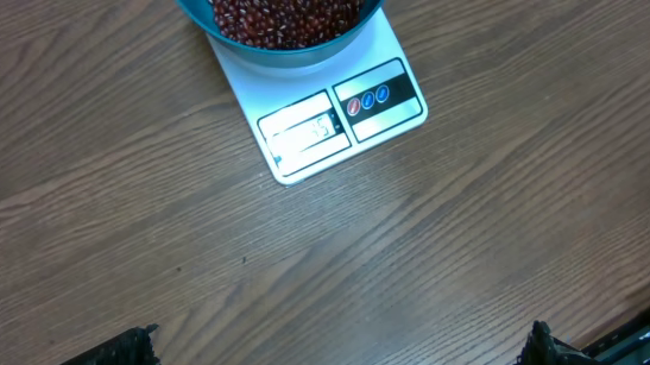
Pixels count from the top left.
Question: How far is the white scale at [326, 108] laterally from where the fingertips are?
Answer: left: 0.016 metres

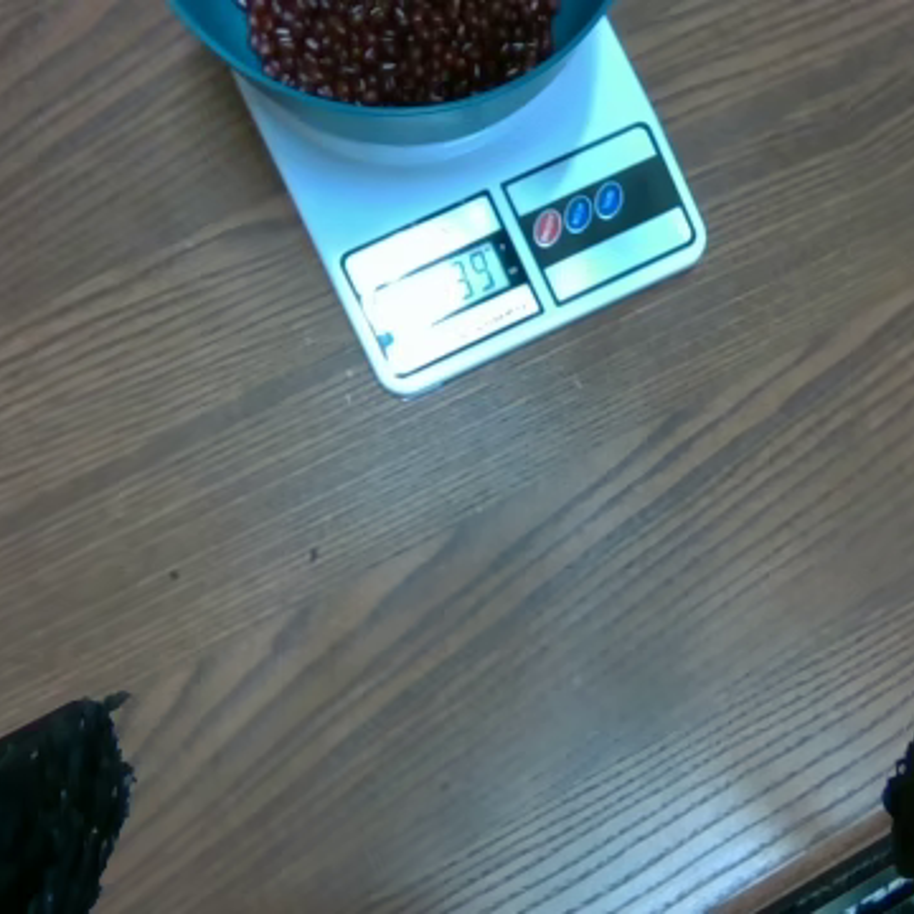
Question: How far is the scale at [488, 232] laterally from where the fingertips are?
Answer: left: 0.016 metres

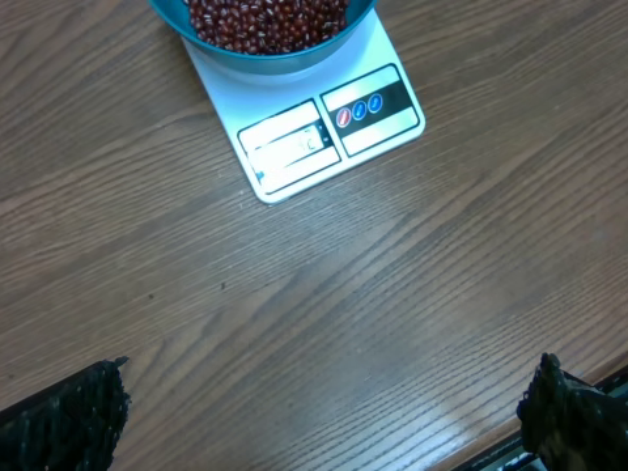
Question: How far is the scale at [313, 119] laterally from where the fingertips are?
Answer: left: 0.016 metres

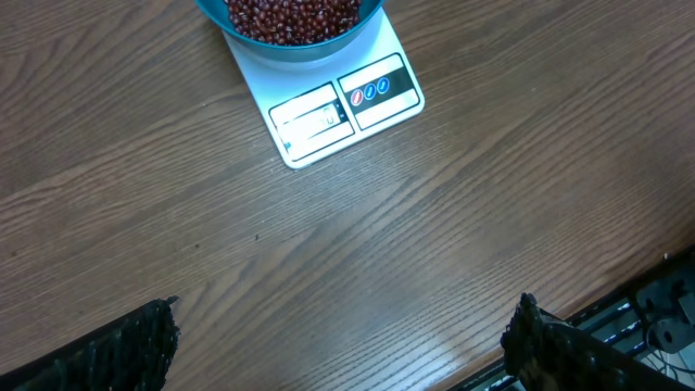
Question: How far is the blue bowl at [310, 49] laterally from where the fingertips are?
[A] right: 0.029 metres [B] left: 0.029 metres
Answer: [B]

